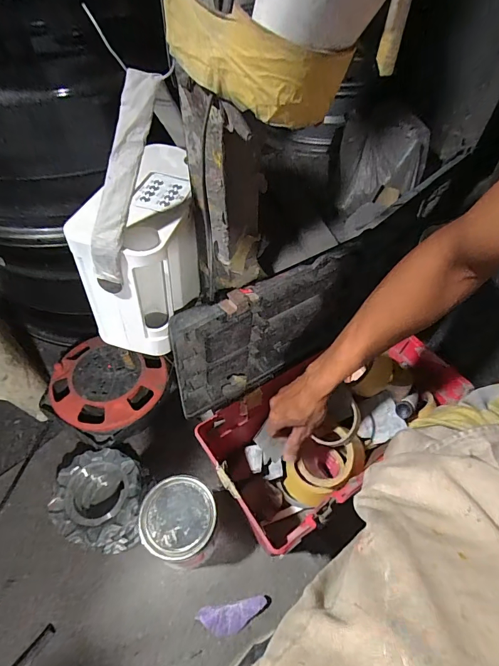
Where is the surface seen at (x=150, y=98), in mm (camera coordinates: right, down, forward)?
(-83, -196, 309)

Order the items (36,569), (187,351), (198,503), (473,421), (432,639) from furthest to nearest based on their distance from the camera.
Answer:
(36,569) → (198,503) → (187,351) → (473,421) → (432,639)

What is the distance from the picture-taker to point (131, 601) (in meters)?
0.530

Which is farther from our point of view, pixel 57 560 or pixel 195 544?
pixel 57 560

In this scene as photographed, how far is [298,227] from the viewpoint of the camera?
1140mm

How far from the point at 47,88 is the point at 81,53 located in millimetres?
60

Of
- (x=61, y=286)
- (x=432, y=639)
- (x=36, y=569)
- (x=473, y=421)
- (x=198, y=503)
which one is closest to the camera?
(x=432, y=639)

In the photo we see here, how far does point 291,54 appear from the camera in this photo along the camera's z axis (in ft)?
0.746

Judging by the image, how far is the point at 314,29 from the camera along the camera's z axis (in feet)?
0.713

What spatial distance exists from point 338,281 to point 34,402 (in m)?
0.554

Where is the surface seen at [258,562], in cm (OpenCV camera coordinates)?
(1.4, 35.2, 56.9)

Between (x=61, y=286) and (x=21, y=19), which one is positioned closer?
(x=21, y=19)

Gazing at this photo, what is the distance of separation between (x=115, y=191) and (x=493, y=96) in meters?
1.000

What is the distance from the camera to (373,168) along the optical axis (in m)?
0.899

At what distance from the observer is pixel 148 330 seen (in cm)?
41.4

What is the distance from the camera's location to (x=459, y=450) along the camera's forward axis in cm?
28.1

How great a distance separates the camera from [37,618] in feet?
1.677

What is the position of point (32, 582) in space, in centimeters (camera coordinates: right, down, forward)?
(-31.5, 36.3, 53.8)

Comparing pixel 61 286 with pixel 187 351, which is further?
pixel 61 286

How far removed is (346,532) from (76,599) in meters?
0.414

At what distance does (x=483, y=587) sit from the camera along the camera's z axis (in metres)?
0.204

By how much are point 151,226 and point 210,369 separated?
0.204 metres

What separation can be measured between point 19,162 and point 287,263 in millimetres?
596
